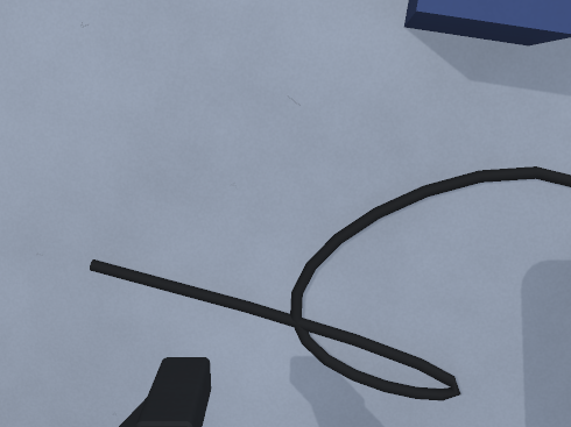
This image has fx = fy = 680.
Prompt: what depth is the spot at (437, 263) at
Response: approx. 17.5 cm

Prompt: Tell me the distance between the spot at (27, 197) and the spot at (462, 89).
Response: approx. 11.7 cm

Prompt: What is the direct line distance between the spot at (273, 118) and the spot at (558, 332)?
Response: approx. 9.2 cm

